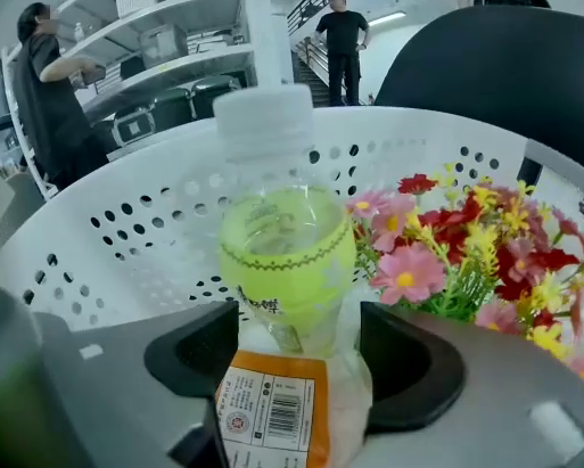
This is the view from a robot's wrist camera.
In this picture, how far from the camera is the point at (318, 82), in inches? 136.9 inches.
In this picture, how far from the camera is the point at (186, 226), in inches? 4.2 inches.
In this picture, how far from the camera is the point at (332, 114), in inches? 3.5 inches.
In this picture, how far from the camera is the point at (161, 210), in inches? 3.7 inches.
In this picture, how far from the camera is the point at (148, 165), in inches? 3.1 inches.
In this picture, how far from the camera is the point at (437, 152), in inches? 4.9 inches.
